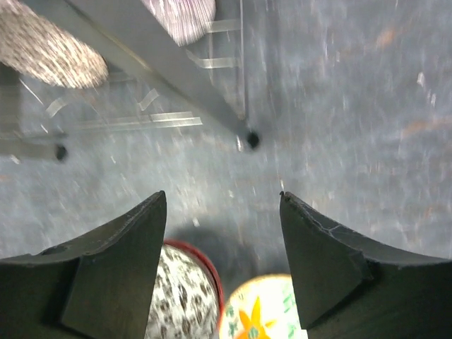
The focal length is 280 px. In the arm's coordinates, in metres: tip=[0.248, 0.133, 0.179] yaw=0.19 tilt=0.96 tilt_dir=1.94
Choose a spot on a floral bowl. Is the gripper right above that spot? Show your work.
Floral bowl: pixel (258, 310)
Where the gripper would land: (258, 191)
Error right in the picture ≈ 0.001 m
Error up in the picture ≈ -0.129 m
Picture right, in the arm's axes = (cos(yaw), sin(yaw)) = (cos(0.19), sin(0.19)) = (0.982, 0.189)
Picture up, in the arm's axes = (-sin(yaw), cos(yaw)) = (-0.189, 0.982)
Move = error right × picture right + error up × picture up = 0.001 × (0.982, 0.189) + (-0.129) × (-0.189, 0.982) = (0.025, -0.126) m
New position = tip + move = (0.248, 0.133) + (0.025, -0.126) = (0.273, 0.007) m
Length of the move = √(0.025² + (-0.126)²) = 0.128 m
Lined up (within 0.02 m)? 0.128 ≥ 0.02, so no
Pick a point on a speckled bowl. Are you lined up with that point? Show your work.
Speckled bowl: pixel (187, 296)
Where the gripper would land: (258, 191)
Error right in the picture ≈ -0.061 m
Error up in the picture ≈ -0.099 m
Picture right, in the arm's axes = (cos(yaw), sin(yaw)) = (cos(0.19), sin(0.19)) = (0.982, 0.189)
Picture up, in the arm's axes = (-sin(yaw), cos(yaw)) = (-0.189, 0.982)
Move = error right × picture right + error up × picture up = -0.061 × (0.982, 0.189) + (-0.099) × (-0.189, 0.982) = (-0.041, -0.109) m
New position = tip + move = (0.248, 0.133) + (-0.041, -0.109) = (0.207, 0.024) m
Length of the move = √((-0.041)² + (-0.109)²) = 0.116 m
Lined up (within 0.02 m)? 0.116 ≥ 0.02, so no
